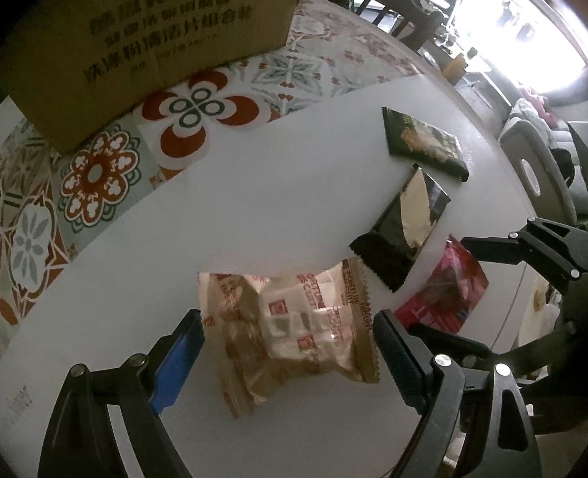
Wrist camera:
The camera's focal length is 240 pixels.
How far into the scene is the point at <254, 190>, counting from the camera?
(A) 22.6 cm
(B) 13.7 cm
B
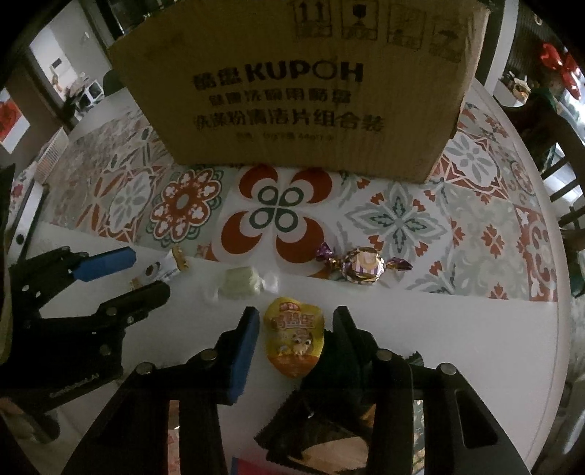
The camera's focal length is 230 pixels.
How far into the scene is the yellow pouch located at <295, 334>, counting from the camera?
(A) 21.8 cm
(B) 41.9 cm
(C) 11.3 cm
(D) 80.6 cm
C
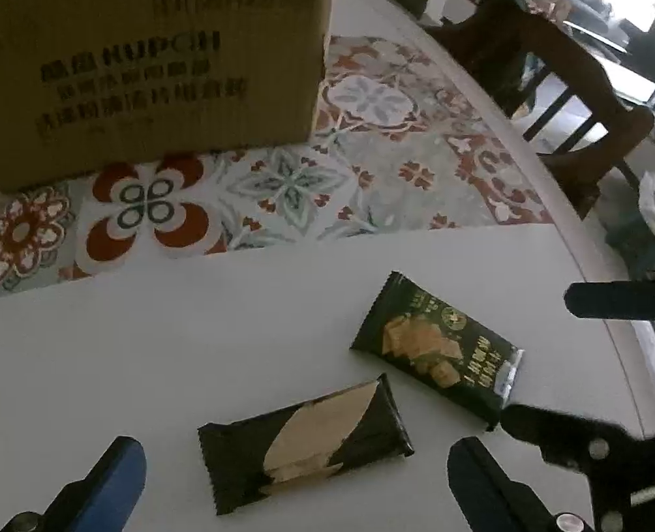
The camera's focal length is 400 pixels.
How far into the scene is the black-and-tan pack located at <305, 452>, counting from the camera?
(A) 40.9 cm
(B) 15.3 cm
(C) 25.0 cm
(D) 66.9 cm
B
